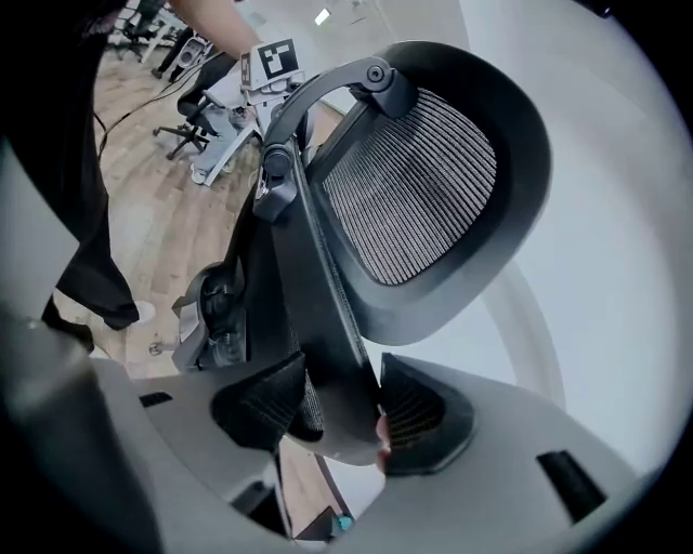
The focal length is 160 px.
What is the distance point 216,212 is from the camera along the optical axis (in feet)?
3.699

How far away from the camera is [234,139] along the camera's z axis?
92.6 centimetres

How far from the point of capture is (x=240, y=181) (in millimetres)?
1574

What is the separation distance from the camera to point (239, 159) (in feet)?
5.619

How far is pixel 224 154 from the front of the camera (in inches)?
38.78

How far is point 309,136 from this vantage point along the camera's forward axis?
0.816 feet

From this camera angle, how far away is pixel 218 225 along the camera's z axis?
110.5 cm

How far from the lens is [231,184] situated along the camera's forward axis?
4.627 ft
